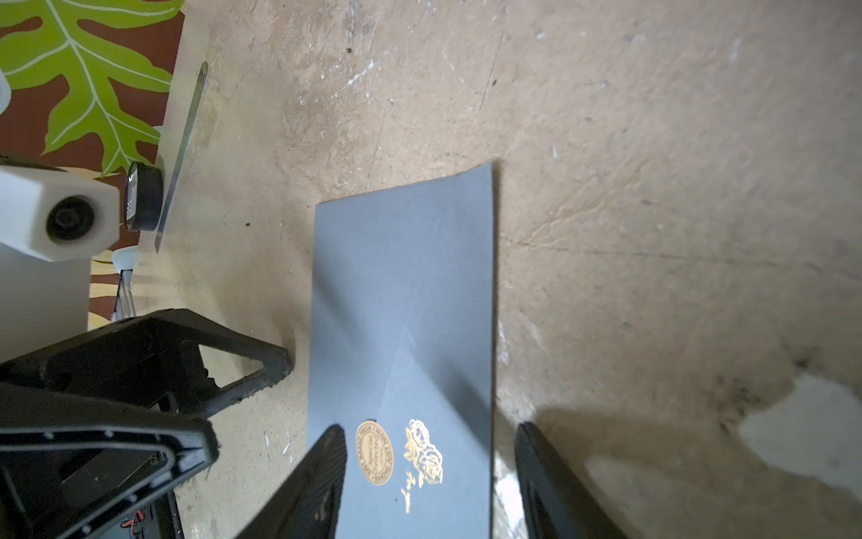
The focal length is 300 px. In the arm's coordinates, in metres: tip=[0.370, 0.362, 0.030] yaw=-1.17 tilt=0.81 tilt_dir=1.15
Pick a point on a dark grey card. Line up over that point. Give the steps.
Dark grey card: at (402, 298)
Going straight down, the gripper lands at: (462, 420)
Error right in the picture ≈ -0.029 m
Error up in the picture ≈ 0.042 m
Picture right, in the arm's axes = (cos(yaw), sin(yaw)) = (cos(-1.17), sin(-1.17)) = (0.390, -0.921)
Picture up, in the arm's axes = (-sin(yaw), cos(yaw)) = (0.921, 0.390)
Move = error right × picture right + error up × picture up = -0.029 × (0.390, -0.921) + 0.042 × (0.921, 0.390) = (0.027, 0.043) m
Target = tip + move = (0.370, 0.362) + (0.027, 0.043) = (0.397, 0.405) m
Length of the move = √(0.027² + 0.043²) = 0.051 m
Lined up to begin with (within 0.02 m)? 0.051 ≥ 0.02, so no
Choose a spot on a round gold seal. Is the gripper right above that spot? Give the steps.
Round gold seal: at (375, 453)
Going straight down, the gripper lands at: (462, 420)
Error right in the picture ≈ -0.046 m
Error up in the picture ≈ -0.023 m
Picture right, in the arm's axes = (cos(yaw), sin(yaw)) = (cos(-1.17), sin(-1.17)) = (0.390, -0.921)
Picture up, in the arm's axes = (-sin(yaw), cos(yaw)) = (0.921, 0.390)
Move = error right × picture right + error up × picture up = -0.046 × (0.390, -0.921) + (-0.023) × (0.921, 0.390) = (-0.039, 0.033) m
Target = tip + move = (0.370, 0.362) + (-0.039, 0.033) = (0.331, 0.395) m
Length of the move = √((-0.039)² + 0.033²) = 0.051 m
Lined up (within 0.02 m)? 0.051 ≥ 0.02, so no
